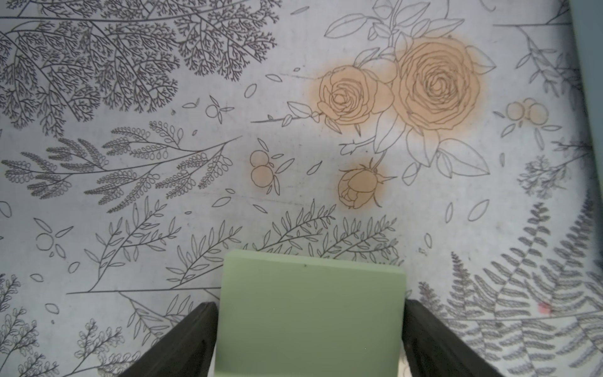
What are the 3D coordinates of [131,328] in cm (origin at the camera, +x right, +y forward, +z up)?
(-8.2, 9.9, -6.1)

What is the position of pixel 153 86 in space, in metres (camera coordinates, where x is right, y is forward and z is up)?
(-0.071, 0.099, 0.045)

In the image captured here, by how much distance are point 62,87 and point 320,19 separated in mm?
125

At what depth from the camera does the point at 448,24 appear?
95mm

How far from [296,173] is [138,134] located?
0.250ft

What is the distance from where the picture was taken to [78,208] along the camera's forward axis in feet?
0.327

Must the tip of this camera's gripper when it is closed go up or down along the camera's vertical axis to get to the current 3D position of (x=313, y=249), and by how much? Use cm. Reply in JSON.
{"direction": "up", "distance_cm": 2.5}

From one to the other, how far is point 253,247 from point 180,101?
0.236 ft

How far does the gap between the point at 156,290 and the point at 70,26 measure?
4.86 inches

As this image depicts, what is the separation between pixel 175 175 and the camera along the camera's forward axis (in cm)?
9.8

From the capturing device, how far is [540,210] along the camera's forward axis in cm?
9.4

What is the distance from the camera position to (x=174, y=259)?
9.8 cm

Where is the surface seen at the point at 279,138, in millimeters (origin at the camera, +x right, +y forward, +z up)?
(-12, 97, 22)

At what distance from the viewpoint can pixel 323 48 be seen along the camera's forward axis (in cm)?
9.7

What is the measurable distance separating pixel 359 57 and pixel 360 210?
0.214ft

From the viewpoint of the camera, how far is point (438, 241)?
0.313ft

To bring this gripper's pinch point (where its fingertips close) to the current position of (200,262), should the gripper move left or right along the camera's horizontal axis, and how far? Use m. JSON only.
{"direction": "left", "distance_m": 0.049}

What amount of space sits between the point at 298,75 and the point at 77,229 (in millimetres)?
123

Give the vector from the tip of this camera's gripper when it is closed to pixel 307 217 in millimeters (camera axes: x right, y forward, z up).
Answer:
(1, 2, 38)

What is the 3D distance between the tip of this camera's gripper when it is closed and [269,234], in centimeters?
3.5

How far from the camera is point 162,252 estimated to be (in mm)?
98

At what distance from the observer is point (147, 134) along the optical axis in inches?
3.89
